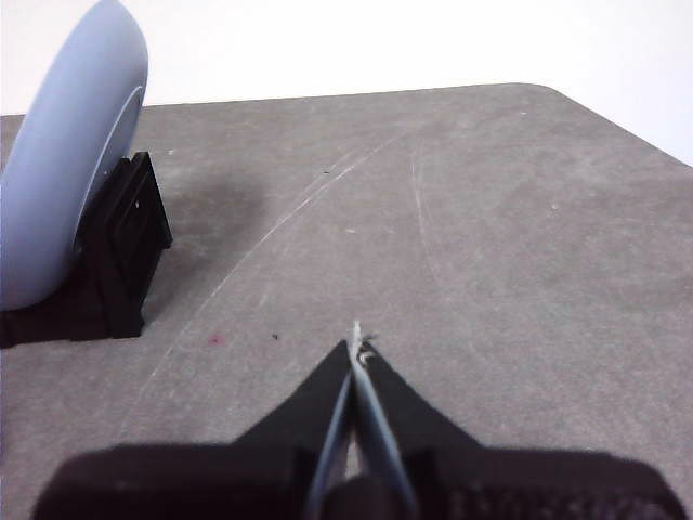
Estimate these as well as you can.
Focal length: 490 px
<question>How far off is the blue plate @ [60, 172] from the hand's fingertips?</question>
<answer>184 mm</answer>
